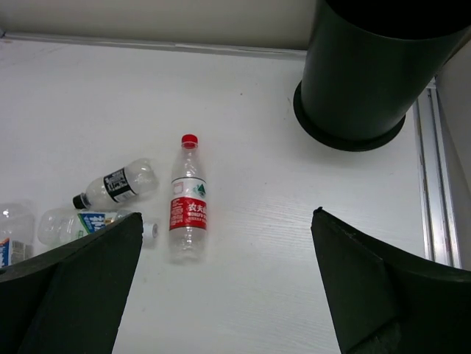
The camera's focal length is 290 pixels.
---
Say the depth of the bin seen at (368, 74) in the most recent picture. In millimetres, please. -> about 408 mm
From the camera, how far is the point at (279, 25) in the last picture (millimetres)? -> about 687 mm
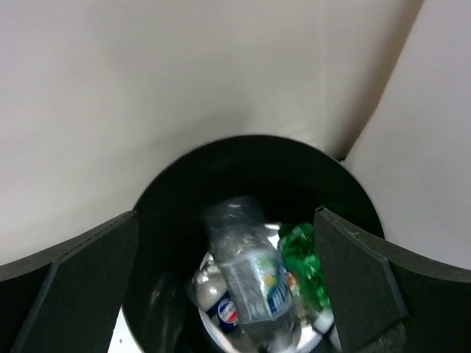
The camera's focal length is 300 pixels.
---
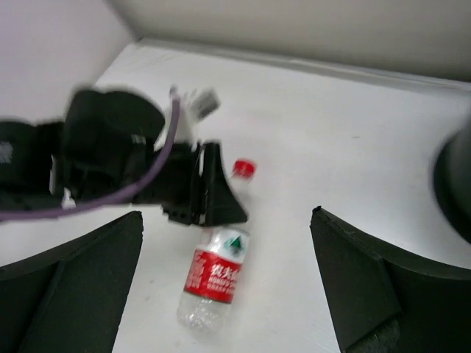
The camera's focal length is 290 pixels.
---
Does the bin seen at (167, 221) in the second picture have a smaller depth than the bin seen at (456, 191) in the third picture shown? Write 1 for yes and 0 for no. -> 1
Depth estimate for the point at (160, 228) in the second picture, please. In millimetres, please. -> about 304 mm
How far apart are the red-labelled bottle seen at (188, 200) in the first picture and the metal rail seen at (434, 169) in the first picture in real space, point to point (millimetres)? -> about 466 mm
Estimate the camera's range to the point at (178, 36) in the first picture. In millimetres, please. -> about 763 mm
